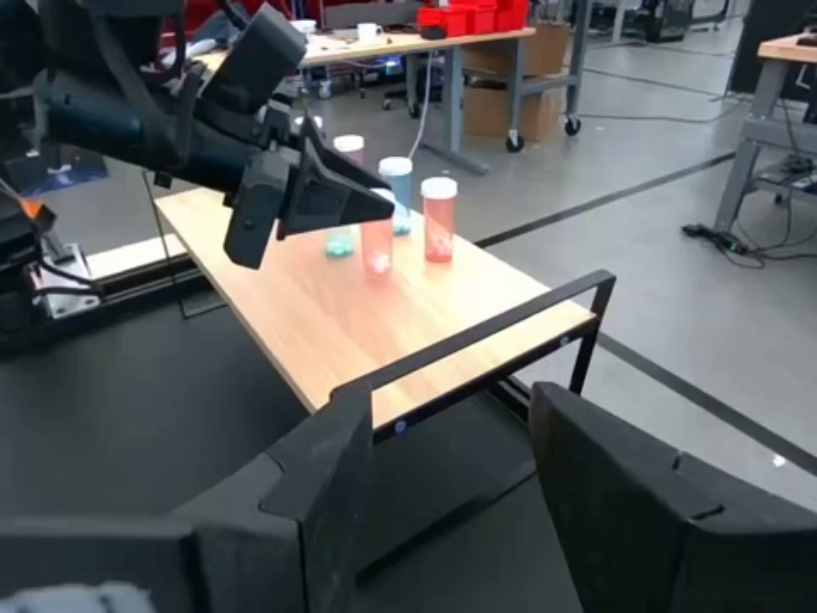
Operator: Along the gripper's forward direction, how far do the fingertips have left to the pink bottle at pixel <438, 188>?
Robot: 32.0 centimetres.
